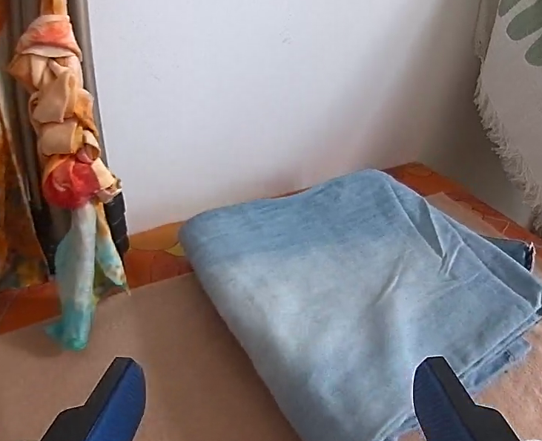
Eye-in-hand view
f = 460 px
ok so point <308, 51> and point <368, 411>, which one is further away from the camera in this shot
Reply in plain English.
Of the two, point <308, 51> and point <368, 411>, the farther is point <308, 51>.
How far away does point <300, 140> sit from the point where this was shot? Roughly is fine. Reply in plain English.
Point <300, 140> appears at a camera distance of 51 cm.
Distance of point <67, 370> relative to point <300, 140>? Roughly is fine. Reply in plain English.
A straight line from point <300, 140> to point <67, 370> would be 34 cm long.
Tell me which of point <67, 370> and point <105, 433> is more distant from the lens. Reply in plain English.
In terms of distance to the camera, between point <67, 370> and point <105, 433> the larger belongs to point <67, 370>.
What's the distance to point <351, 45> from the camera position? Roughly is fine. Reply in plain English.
The distance from the camera to point <351, 45> is 48 cm.
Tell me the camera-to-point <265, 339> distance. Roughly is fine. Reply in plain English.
The z-distance from the camera to point <265, 339> is 29 cm.
